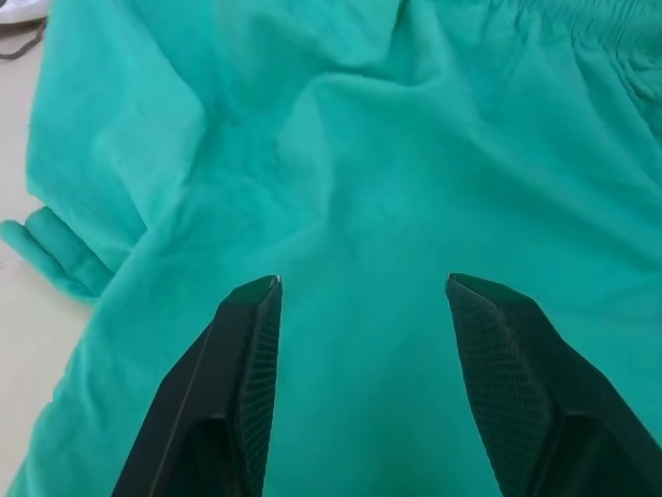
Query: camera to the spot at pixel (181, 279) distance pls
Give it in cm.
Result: The spot at pixel (181, 279) sits 15.1 cm from the camera.
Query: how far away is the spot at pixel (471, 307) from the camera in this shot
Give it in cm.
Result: From the viewpoint of this photo, the spot at pixel (471, 307) is 8.8 cm away.
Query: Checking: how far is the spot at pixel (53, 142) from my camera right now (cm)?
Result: In this image, the depth of the spot at pixel (53, 142) is roughly 17.1 cm.
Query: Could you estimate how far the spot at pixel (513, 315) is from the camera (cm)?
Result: The image puts the spot at pixel (513, 315) at a depth of 7.4 cm.
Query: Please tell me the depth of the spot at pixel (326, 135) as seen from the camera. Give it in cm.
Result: The range from the camera to the spot at pixel (326, 135) is 16.7 cm.
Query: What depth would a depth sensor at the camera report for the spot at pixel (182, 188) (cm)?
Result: Measured from the camera, the spot at pixel (182, 188) is 15.9 cm away.
